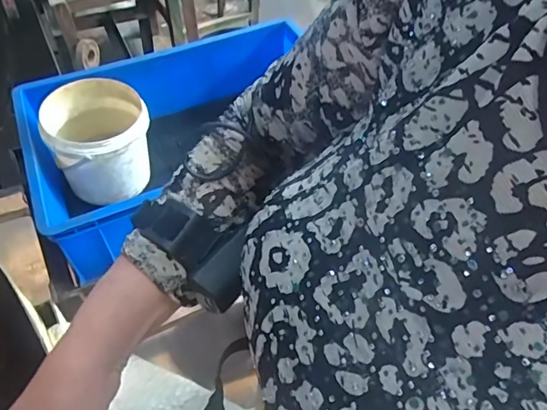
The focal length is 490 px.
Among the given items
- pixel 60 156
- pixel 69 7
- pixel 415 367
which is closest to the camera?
pixel 415 367

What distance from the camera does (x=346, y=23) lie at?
272 millimetres

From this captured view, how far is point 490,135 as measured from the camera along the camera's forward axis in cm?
18.5

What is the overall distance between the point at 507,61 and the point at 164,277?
24.9cm

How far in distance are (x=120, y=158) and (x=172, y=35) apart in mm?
1511

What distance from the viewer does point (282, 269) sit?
24.4 cm

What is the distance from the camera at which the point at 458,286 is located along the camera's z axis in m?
0.186

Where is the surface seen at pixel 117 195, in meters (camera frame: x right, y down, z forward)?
(-0.262, -0.017, 0.817)

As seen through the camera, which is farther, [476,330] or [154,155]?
[154,155]

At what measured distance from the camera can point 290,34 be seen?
103.5cm

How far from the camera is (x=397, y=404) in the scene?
0.188 meters

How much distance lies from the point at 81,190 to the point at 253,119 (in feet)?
1.704

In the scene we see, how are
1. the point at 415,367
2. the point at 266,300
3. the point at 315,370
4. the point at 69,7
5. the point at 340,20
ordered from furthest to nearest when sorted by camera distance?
the point at 69,7
the point at 340,20
the point at 266,300
the point at 315,370
the point at 415,367

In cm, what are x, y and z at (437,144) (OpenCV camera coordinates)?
(6.9, -2.6, 20.6)

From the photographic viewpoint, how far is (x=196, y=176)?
36.1 centimetres

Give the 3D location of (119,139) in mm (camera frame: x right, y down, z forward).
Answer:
(-233, -99, 739)

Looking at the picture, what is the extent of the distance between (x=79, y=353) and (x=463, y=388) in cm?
22.8

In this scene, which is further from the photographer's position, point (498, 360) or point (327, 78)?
point (327, 78)

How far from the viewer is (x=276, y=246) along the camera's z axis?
0.835 feet

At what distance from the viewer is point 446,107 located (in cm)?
20.4

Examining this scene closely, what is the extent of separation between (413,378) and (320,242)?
76 millimetres

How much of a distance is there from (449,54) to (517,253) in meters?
0.093

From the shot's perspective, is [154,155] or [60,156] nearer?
[60,156]
